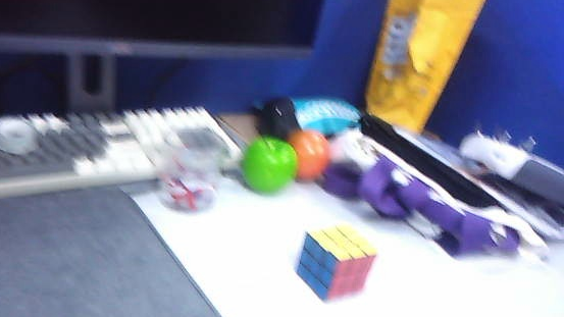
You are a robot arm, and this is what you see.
How about the green apple, does it exceed 6 centimeters across? True or false?
true
Determine the physical width of the cube.
Probably around 7.3 centimeters.
please estimate depth for the cube
The depth is 46.1 centimeters.
